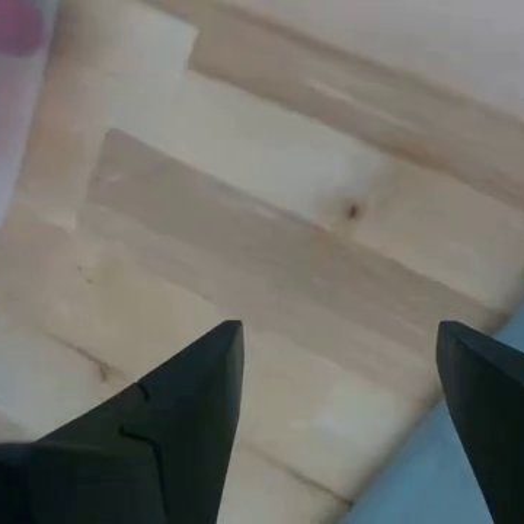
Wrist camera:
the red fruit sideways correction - left 0.116 meters
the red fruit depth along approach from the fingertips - 0.086 meters
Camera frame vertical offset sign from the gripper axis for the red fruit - up
